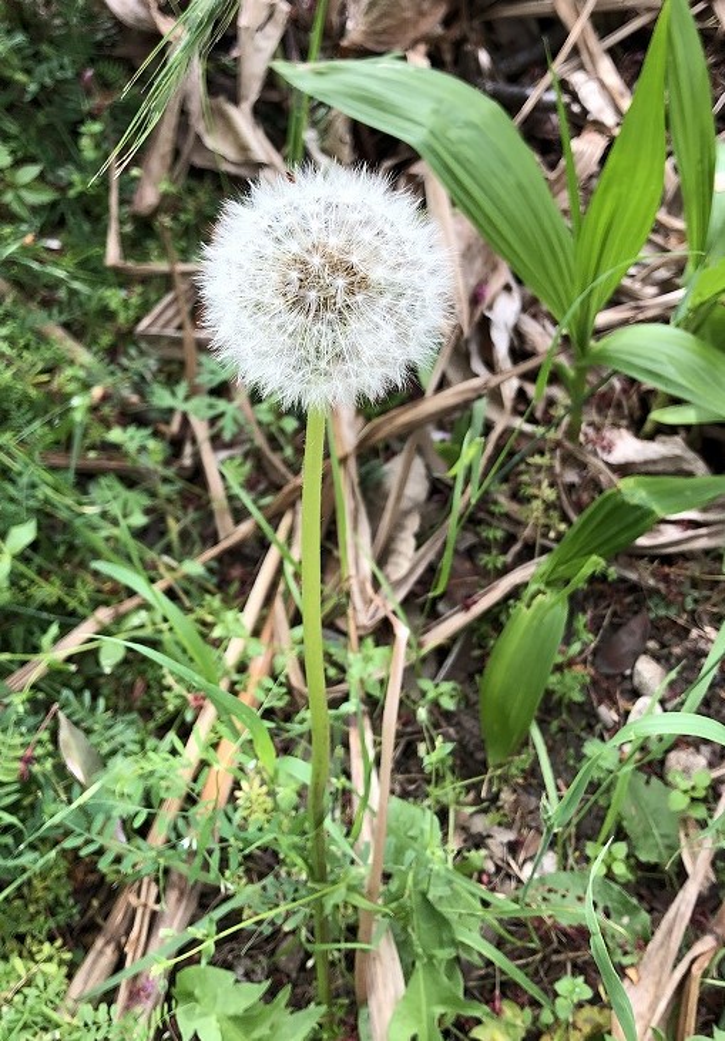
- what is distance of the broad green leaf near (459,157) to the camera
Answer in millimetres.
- ~282 millimetres
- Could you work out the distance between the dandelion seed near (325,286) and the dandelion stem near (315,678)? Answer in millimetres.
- ~76 millimetres
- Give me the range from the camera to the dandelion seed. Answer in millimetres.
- ~222 millimetres
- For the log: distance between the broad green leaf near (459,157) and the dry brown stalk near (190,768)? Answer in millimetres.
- ~160 millimetres
